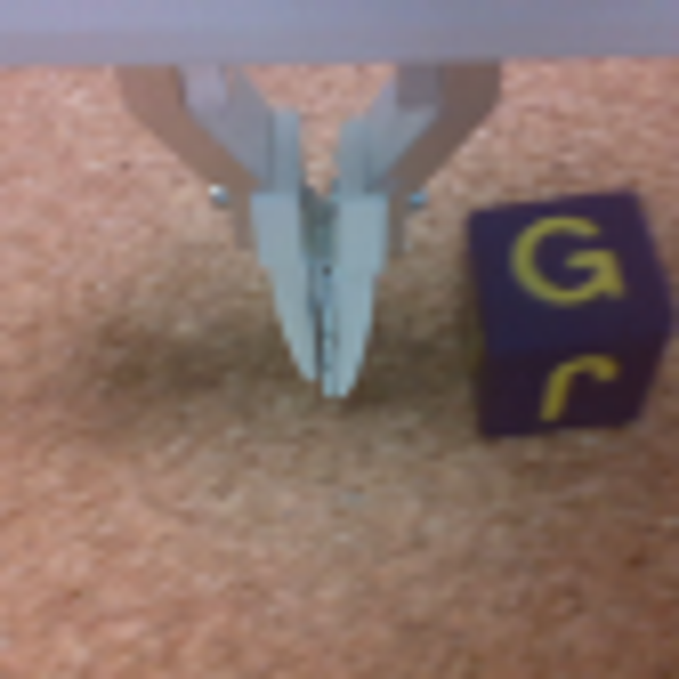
**Looking at this photo, what's the depth of point (586, 489) in centimetres?**
Around 17.3 cm.

**Estimate the distance between the camera and point (489, 173). I need it in centimetres.**
22.3 cm, roughly.

**Next, the distance between the brown cork tabletop seen at (165, 529) and point (416, 561). I need it in centimetres.**
The distance is about 5.3 cm.

**How much distance separates the camera from point (416, 561) in centimetres?**
It's about 17.1 cm away.

**What is the depth value of point (586, 295) in centimetres?**
The depth is 15.3 cm.

**How far is the brown cork tabletop seen at (165, 529) from me, looking through this camera in centimetres?**
Around 18.1 cm.

